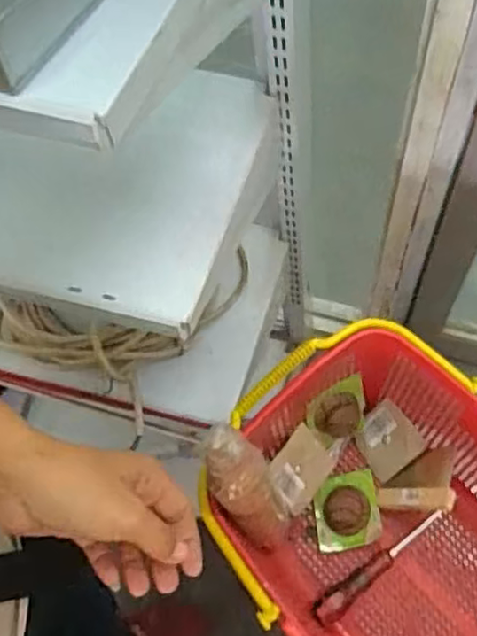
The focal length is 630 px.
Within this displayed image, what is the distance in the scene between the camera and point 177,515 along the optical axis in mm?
459

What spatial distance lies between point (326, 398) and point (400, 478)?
15.9cm

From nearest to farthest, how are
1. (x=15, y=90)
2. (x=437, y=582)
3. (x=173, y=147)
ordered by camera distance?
(x=15, y=90)
(x=173, y=147)
(x=437, y=582)

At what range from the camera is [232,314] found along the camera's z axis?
2.887 ft

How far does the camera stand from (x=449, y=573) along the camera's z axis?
0.80 metres

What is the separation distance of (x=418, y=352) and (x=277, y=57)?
351mm

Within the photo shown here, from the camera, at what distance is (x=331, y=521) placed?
80.9cm

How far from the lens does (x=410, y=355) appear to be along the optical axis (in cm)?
69.6

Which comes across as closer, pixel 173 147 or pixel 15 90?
pixel 15 90

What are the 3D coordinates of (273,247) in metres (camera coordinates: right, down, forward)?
(0.055, -0.107, 0.935)

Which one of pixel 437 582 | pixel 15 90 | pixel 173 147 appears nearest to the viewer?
pixel 15 90

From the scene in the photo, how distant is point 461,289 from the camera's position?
114.7cm

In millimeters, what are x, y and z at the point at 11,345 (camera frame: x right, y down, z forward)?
(-256, 26, 790)

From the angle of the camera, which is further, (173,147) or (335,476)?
(335,476)

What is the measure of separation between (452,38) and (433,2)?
0.142 feet

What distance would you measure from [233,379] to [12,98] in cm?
54.8

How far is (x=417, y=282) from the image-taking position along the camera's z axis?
45.42 inches

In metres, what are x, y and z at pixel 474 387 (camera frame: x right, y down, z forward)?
(0.258, 0.075, 0.670)

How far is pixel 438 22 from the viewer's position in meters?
0.61

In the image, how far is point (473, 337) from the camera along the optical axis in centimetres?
128.4

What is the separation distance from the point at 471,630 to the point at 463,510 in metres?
0.13

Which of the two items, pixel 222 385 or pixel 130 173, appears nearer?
pixel 130 173

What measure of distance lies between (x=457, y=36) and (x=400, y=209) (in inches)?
13.19
